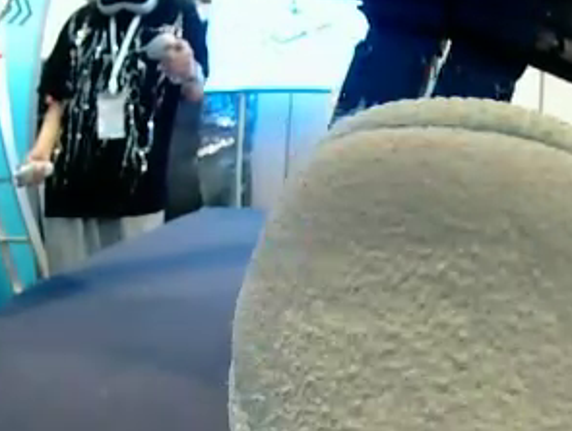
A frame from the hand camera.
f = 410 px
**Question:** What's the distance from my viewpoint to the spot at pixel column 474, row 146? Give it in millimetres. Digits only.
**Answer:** 54

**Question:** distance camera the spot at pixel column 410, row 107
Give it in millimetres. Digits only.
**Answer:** 63

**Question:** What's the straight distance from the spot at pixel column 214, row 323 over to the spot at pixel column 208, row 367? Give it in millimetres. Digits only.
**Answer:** 67

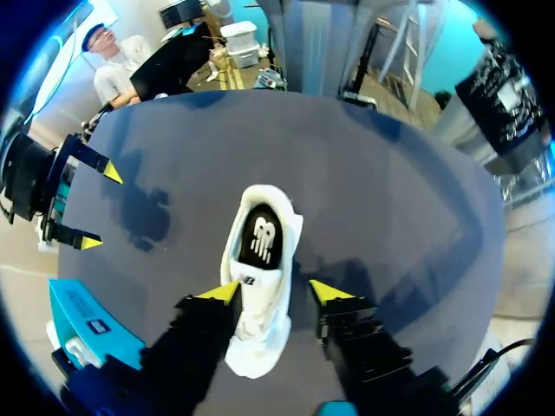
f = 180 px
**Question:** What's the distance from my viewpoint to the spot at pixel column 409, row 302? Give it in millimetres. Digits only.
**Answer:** 244

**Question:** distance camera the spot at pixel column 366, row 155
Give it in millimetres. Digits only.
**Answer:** 313

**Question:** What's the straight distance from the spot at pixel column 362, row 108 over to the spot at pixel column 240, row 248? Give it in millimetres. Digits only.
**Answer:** 390

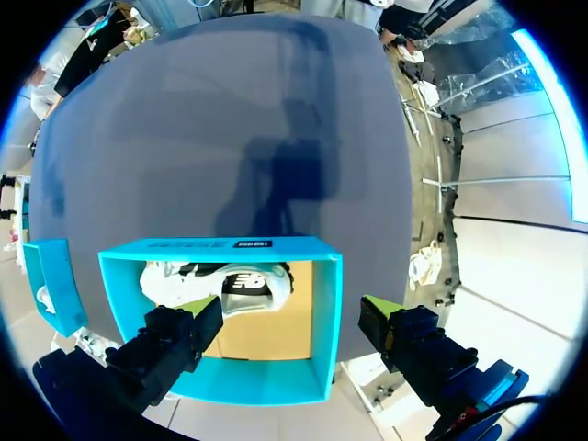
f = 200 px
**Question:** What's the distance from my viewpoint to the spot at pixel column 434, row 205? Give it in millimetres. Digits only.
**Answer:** 1249

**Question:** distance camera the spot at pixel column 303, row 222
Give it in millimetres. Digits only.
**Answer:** 360

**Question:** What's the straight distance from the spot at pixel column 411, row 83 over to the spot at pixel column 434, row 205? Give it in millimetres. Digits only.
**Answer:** 1127

